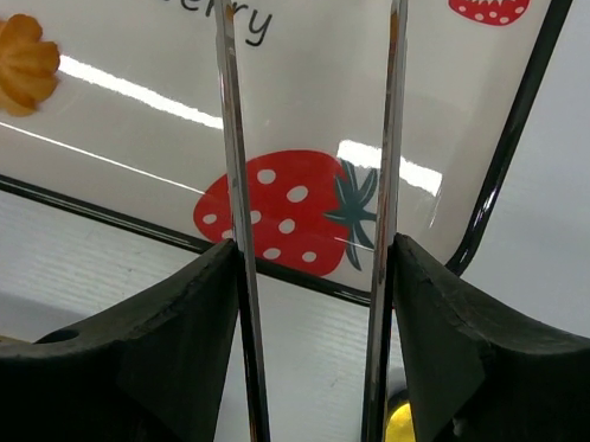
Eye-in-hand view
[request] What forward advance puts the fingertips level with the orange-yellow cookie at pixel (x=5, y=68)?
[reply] about 0.085 m
